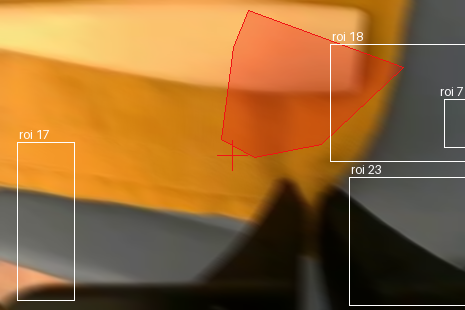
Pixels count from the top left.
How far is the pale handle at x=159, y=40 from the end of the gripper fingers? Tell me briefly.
Roughly 55 millimeters.

